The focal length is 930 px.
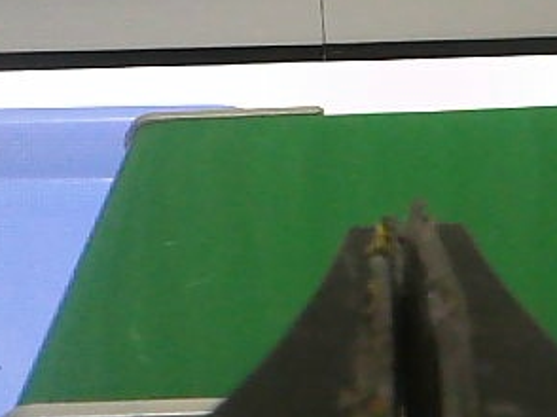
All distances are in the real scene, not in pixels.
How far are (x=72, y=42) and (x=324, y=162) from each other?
29.6cm

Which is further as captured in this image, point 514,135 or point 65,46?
point 65,46

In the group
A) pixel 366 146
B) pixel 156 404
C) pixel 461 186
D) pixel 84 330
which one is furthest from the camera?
pixel 366 146

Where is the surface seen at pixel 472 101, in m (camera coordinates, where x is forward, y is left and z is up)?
(0.514, -0.109, 0.059)

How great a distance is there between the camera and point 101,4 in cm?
57.8

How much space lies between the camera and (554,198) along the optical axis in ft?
1.058

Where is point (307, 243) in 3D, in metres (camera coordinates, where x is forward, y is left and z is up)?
(0.316, -0.010, -0.012)

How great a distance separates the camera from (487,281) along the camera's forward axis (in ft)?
0.329

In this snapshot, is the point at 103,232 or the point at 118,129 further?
the point at 118,129

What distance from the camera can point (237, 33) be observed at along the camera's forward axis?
0.583 metres

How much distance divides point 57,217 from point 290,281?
0.613 ft

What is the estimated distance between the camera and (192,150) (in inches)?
14.56

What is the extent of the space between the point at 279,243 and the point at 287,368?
0.232 m

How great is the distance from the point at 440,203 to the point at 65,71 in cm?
33.3

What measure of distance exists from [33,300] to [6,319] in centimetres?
1.3

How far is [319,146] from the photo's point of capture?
363 mm

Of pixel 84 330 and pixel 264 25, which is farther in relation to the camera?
pixel 264 25

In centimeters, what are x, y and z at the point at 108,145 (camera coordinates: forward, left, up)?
(47.4, 8.3, 3.2)

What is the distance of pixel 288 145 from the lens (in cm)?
36.6

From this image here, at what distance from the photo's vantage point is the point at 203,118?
0.387 metres

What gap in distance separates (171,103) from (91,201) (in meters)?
0.101

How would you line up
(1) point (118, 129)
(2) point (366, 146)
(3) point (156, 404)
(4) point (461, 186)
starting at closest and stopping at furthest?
(3) point (156, 404), (4) point (461, 186), (2) point (366, 146), (1) point (118, 129)

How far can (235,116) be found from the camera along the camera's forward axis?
0.385 m
